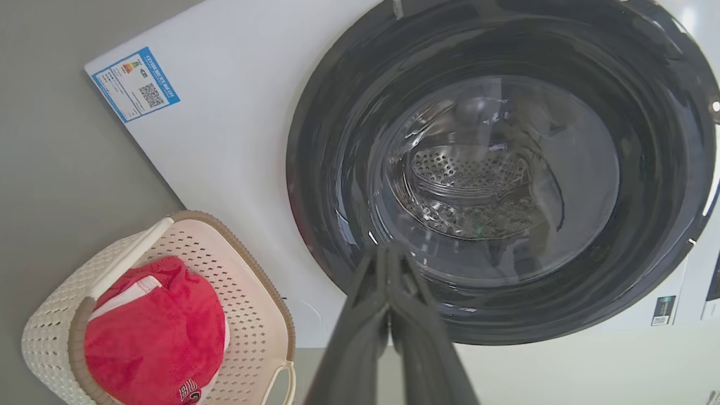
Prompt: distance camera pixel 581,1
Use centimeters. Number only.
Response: 33.5

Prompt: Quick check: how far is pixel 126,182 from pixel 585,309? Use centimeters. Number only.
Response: 74.9

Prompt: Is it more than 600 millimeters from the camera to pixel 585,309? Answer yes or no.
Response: no

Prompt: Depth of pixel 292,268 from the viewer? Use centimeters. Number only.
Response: 64.9

